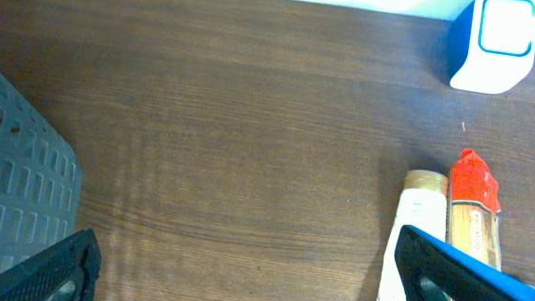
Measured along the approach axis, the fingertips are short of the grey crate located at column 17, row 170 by 153 millimetres.
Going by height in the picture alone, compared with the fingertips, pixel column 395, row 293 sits lower.
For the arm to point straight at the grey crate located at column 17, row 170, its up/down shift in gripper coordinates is 71 millimetres down.
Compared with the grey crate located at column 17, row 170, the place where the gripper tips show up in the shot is lower.
